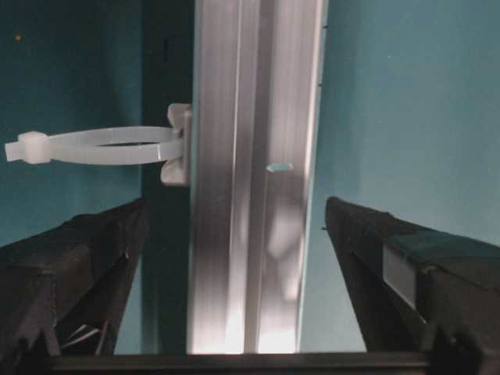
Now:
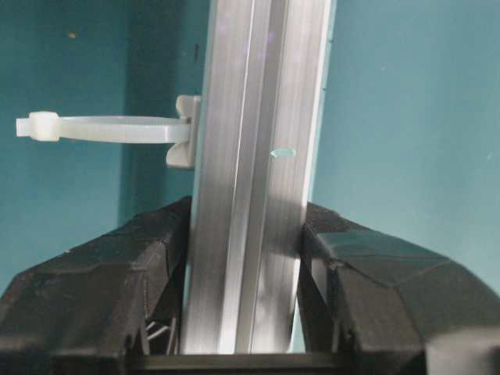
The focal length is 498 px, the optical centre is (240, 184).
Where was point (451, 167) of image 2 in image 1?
[486, 156]
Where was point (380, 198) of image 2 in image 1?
[406, 195]
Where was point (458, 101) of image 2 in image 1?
[493, 80]
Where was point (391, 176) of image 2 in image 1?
[419, 171]
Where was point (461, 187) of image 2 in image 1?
[498, 177]
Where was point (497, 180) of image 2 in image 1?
out of view
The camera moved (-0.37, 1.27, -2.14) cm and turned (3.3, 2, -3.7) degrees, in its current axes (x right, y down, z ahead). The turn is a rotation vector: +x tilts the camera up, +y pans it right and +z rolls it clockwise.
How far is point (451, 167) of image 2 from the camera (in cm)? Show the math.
In image 1: (486, 156)
Lens distortion: small
Without the rotation = (486, 156) rotated by (-3.3, -2, 3.7) degrees = (465, 200)
Disparity in y = 200 - 167 = 33 px
Pixels from centre = 200 - 184 = 16 px
Depth = (focal length × move down - pixels from centre × move ahead) / disparity = (498 × 1.27 - 16 × (-2.14)) / 33 = (632.46 - (-34.24)) / 33 = 666.7 / 33 = 20.2 cm
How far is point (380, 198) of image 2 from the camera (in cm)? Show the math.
In image 1: (406, 195)
Lens distortion: small
Without the rotation = (406, 195) rotated by (-3.3, -2, 3.7) degrees = (385, 234)
Disparity in y = 234 - 198 = 36 px
Pixels from centre = 234 - 184 = 50 px
Depth = (focal length × move down - pixels from centre × move ahead) / disparity = (498 × 1.27 - 50 × (-2.14)) / 36 = (632.46 - (-107)) / 36 = 739.46 / 36 = 20.5 cm
